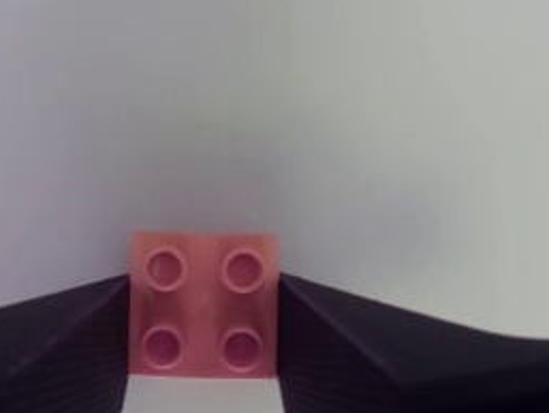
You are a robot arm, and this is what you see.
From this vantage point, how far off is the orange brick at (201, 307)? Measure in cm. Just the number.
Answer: 9.5
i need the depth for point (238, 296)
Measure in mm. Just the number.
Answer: 96
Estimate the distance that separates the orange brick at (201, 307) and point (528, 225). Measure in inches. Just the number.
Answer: 3.8
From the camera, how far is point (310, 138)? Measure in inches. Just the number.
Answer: 5.0
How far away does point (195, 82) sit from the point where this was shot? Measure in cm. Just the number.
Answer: 12.4
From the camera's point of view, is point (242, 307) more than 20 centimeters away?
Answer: no
